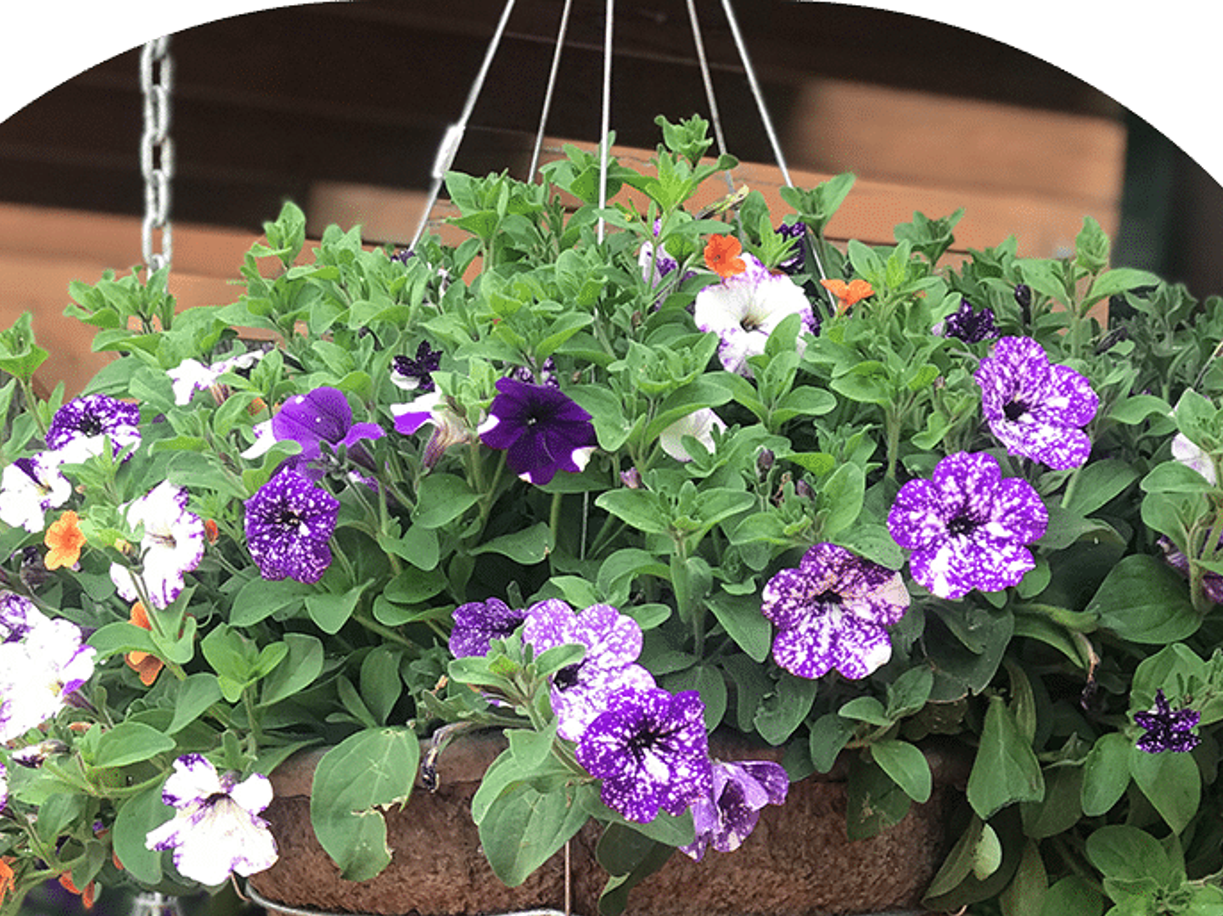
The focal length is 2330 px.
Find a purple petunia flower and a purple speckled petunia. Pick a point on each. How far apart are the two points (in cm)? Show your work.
Purple petunia flower: at (967, 526), depth ~ 93.0 cm
Purple speckled petunia: at (833, 613), depth ~ 93.6 cm
Gap in the image plane ~ 6.3 cm
Depth gap = 93.6 - 93.0 = 0.6 cm
Distance = sqrt(gap in the image plane**2 + depth gap**2) = sqrt(6.3**2 + 0.6**2) = 6.3 cm
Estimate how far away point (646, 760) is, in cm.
88.7
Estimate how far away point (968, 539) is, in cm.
92.7
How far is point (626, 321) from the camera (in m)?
1.035
